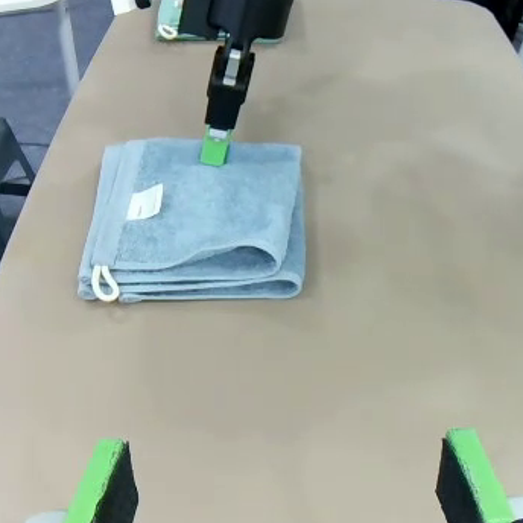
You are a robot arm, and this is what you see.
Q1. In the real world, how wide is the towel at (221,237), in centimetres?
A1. 18.7

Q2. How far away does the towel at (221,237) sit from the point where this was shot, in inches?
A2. 17.6

